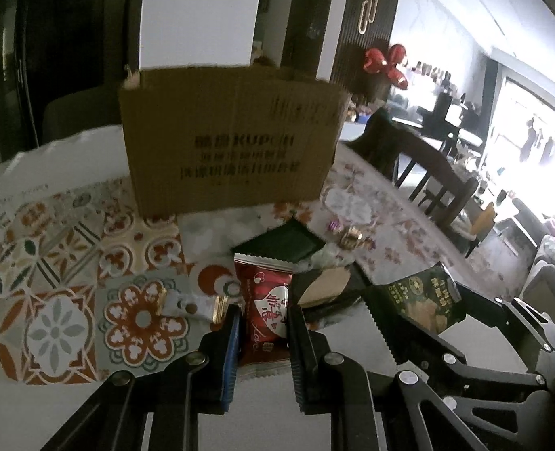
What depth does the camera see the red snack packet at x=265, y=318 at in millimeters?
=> 108 mm.
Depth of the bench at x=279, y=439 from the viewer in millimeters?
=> 119 mm.
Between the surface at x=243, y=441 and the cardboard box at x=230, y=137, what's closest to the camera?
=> The surface at x=243, y=441.
